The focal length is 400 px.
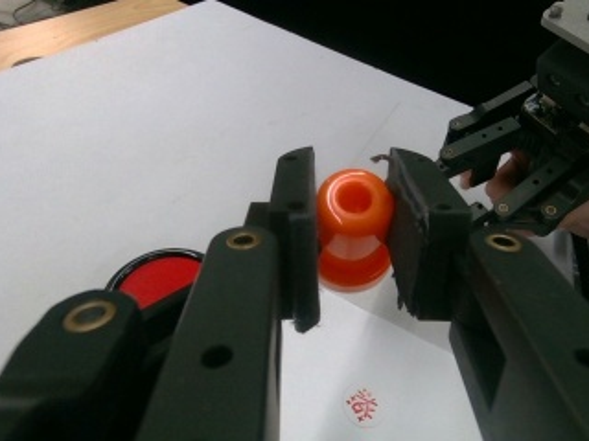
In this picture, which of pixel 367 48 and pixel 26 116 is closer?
pixel 26 116

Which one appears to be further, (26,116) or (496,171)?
(26,116)

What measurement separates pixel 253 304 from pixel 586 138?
0.706 feet

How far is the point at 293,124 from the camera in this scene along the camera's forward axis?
38.1 cm

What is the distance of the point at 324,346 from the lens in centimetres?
22.5

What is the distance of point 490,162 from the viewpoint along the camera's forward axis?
23.7 cm

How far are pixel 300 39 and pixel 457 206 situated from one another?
0.500 m

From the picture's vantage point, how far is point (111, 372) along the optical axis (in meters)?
0.051

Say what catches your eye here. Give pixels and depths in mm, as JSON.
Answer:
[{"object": "orange stamp", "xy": [354, 226], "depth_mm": 98}]

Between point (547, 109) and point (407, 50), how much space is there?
0.437m

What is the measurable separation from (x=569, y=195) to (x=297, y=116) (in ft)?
0.849

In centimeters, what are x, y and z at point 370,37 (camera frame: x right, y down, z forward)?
(11.9, -28.4, 60.8)

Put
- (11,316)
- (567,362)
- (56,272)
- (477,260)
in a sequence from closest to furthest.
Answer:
1. (567,362)
2. (477,260)
3. (11,316)
4. (56,272)

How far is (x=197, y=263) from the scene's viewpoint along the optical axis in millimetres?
236

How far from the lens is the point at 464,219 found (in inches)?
2.99

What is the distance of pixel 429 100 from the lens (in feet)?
1.531

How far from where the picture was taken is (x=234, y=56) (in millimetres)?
458

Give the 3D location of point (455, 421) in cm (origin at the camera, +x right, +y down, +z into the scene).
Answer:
(8.6, 10.8, 20.6)
